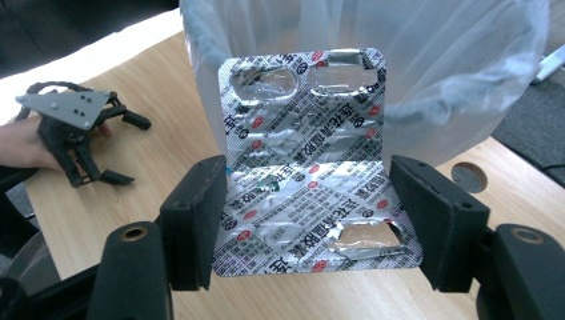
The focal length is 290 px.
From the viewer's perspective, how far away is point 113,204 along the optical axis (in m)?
0.41

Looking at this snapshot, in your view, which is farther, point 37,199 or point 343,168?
point 37,199

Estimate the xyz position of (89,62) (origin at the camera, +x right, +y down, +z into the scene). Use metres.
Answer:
(-0.772, -0.392, 1.155)

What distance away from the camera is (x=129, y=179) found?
0.41 metres

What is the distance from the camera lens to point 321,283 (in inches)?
13.92

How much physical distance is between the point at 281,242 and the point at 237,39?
0.24 metres

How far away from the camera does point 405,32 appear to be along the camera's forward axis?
295 mm

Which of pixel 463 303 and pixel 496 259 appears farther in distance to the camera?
pixel 463 303

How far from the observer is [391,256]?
0.08m

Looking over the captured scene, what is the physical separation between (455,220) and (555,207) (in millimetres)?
461

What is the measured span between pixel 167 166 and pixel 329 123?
1.265 feet

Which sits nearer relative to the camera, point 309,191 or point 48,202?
point 309,191

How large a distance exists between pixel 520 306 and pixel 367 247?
0.04 m

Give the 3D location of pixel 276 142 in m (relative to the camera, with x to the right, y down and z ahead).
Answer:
(-0.002, -0.006, 0.105)

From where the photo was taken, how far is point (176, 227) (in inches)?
2.63

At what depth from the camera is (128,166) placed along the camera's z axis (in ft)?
1.44

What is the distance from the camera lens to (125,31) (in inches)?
50.12

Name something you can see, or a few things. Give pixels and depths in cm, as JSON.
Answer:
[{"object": "silver pill blister pack", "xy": [307, 166], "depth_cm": 10.9}]
